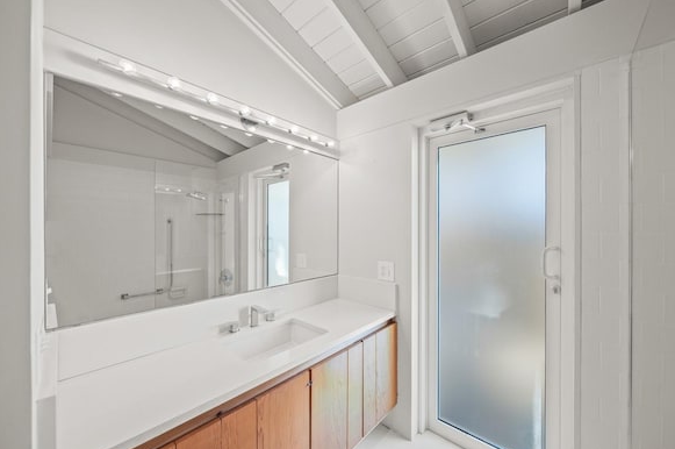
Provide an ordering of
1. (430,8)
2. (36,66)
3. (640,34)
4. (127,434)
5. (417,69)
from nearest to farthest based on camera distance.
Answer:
1. (36,66)
2. (127,434)
3. (640,34)
4. (430,8)
5. (417,69)

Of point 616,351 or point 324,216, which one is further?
point 324,216

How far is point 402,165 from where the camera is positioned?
1868 mm

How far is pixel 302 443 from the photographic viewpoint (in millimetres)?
1244

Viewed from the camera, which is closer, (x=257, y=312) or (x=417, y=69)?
(x=257, y=312)

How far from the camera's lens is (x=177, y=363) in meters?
1.19

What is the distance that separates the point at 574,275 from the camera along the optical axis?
1.26m

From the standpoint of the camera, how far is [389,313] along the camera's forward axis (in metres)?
1.85

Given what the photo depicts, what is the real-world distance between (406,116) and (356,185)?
602mm

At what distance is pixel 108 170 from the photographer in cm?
123

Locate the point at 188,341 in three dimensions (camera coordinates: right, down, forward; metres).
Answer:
(-0.74, 0.58, 1.40)

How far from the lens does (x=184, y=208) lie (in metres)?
1.45

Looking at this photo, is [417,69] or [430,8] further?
[417,69]

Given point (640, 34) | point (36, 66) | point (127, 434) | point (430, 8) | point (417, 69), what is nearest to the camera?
point (36, 66)

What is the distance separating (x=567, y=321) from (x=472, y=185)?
893 mm

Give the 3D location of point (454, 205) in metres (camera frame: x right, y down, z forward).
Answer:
(0.79, -0.13, 1.80)

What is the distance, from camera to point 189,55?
145 cm

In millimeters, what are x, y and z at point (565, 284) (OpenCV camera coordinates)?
(1185, 311, 1361)

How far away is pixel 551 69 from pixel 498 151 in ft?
1.50

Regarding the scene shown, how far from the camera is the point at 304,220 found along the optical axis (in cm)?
204

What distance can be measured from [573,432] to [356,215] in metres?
1.70

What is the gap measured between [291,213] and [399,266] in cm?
85

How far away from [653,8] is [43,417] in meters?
2.21
